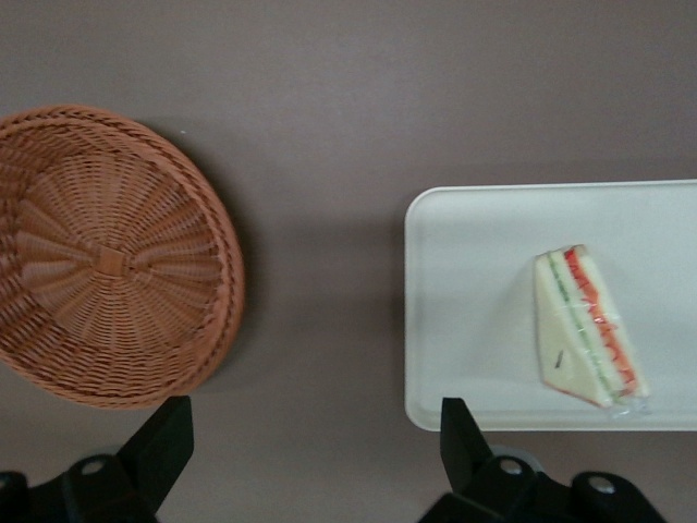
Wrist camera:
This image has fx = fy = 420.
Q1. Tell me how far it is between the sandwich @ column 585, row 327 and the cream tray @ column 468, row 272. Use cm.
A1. They're about 11.5 centimeters apart.

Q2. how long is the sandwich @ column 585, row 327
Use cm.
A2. I'd put the sandwich @ column 585, row 327 at 14.8 centimeters.

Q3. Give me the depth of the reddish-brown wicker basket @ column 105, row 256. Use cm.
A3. I'd say 43.4 centimeters.

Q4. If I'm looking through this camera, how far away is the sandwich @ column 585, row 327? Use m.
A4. Roughly 0.371 meters from the viewpoint.

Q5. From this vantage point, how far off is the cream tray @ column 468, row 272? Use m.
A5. The depth is 0.427 meters.

